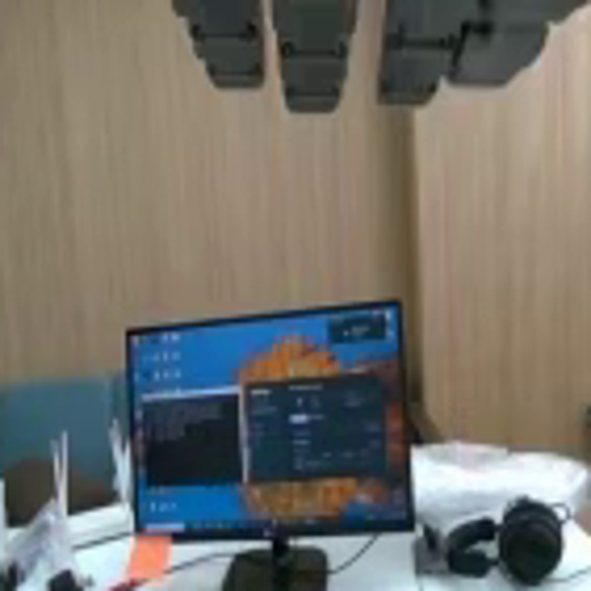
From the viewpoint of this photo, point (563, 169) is 2.60m away.
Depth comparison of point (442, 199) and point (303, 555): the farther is point (442, 199).
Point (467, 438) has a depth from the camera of 2.60m.
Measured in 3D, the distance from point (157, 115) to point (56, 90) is 0.49m.
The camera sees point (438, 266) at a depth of 2.57m.
